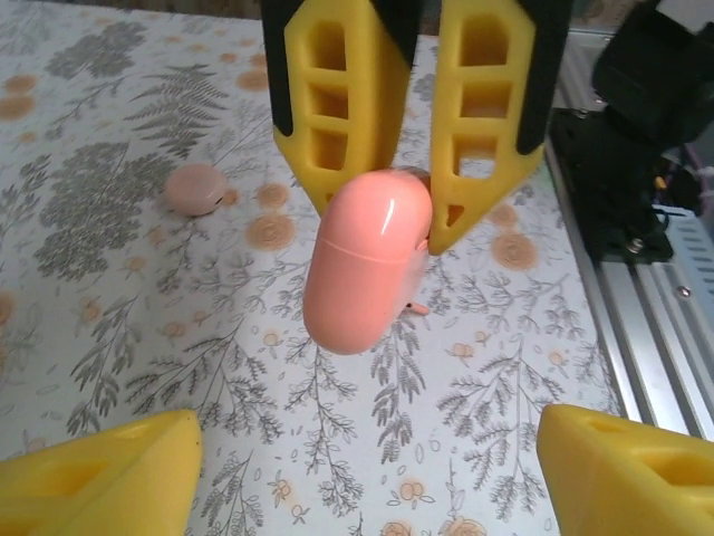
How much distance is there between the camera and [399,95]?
0.133 m

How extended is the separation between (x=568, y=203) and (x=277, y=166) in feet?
0.894

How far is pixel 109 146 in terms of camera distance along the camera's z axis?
0.403 metres

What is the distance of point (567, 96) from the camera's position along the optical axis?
1.634 feet

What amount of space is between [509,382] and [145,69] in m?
0.487

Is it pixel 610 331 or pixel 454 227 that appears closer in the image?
pixel 454 227

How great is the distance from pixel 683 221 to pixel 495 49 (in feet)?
1.324

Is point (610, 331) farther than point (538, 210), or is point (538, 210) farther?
point (538, 210)

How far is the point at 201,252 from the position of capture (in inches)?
13.44

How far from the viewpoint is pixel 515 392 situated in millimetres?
293

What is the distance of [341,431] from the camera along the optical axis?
27.1 centimetres

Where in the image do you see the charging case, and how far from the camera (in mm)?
(366, 262), 89 mm

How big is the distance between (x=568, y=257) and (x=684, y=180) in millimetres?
177

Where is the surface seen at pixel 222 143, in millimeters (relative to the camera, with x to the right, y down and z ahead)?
(-133, -120, 416)

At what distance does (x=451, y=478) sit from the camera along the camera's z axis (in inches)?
10.19

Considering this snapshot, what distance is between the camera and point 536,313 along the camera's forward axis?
0.330 metres

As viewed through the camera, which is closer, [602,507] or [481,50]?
[602,507]

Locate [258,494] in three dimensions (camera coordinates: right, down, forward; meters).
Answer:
(-0.059, 0.129, 0.247)
